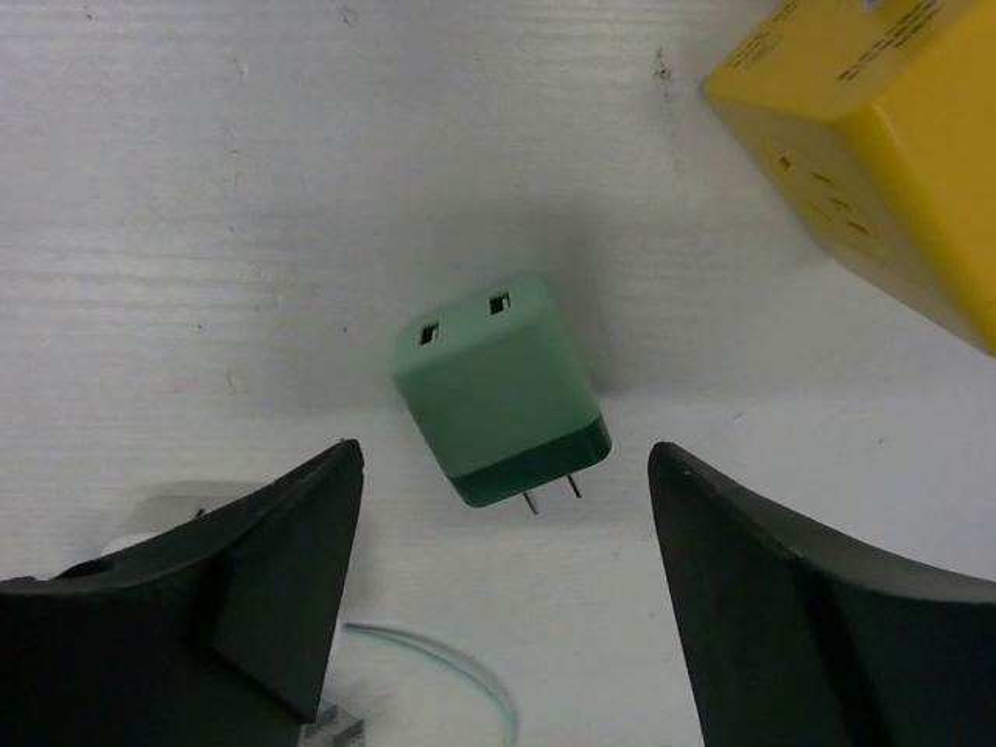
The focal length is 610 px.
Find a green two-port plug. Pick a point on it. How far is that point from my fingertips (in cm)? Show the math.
Where the fingertips would meet: pixel (504, 457), depth ~ 14.9 cm
Green two-port plug: pixel (489, 377), depth ~ 13.5 cm
Ahead = object depth - fingertip depth = 13.5 - 14.9 = -1.4 cm
Right of the fingertips ~ -0.3 cm
Down from the fingertips ~ -1.9 cm
Distance = sqrt(ahead**2 + right**2 + down**2) = sqrt((-1.4)**2 + (-0.3)**2 + (-1.9)**2) = 2.4 cm
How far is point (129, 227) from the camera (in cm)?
13.9
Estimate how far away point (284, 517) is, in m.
0.099
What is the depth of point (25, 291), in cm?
14.4
